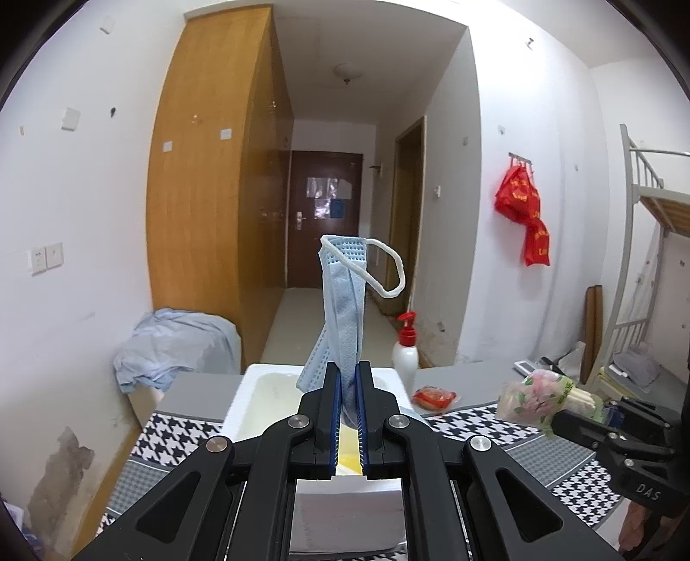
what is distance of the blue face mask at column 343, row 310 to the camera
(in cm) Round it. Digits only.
12

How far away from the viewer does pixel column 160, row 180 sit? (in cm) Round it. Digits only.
109

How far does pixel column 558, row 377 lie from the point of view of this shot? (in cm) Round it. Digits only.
13

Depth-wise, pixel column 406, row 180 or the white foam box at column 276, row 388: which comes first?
white foam box at column 276, row 388

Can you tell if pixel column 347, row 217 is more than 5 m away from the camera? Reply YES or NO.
NO

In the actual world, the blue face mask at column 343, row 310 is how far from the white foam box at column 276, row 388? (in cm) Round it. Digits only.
22

